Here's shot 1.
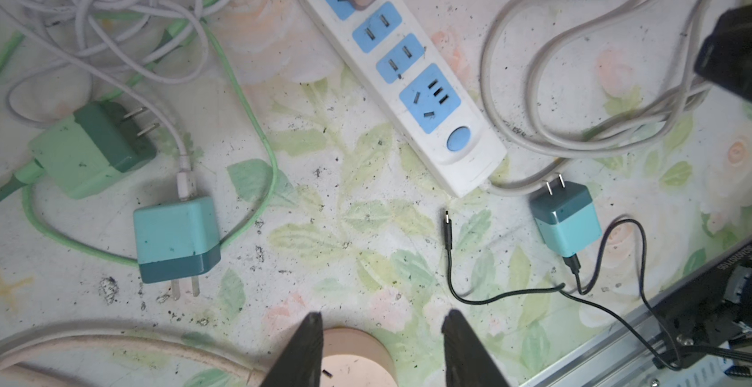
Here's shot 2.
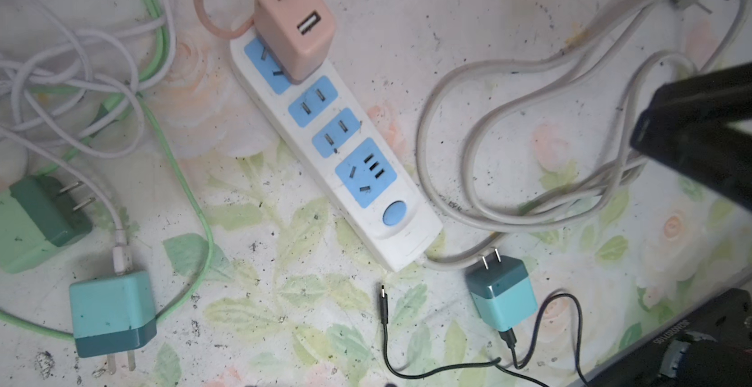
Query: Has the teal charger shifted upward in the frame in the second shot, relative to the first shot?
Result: no
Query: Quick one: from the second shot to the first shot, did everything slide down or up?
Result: up
